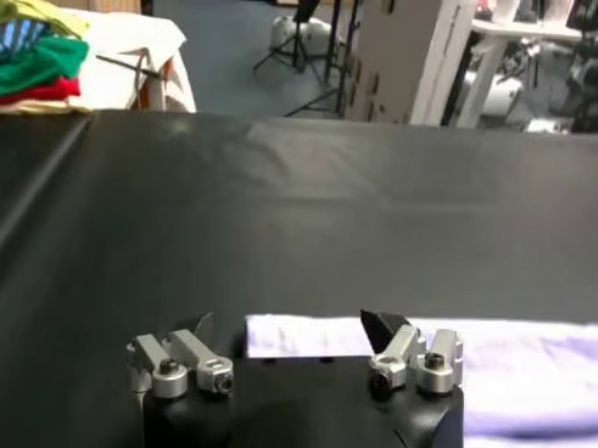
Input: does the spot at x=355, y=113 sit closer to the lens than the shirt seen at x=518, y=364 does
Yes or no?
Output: No
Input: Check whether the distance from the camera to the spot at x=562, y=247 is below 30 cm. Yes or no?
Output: No
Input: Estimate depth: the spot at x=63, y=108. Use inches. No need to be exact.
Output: 20
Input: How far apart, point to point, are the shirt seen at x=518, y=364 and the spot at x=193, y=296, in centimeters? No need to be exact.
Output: 23
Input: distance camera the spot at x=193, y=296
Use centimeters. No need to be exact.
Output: 30
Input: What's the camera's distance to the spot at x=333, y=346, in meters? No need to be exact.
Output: 0.28
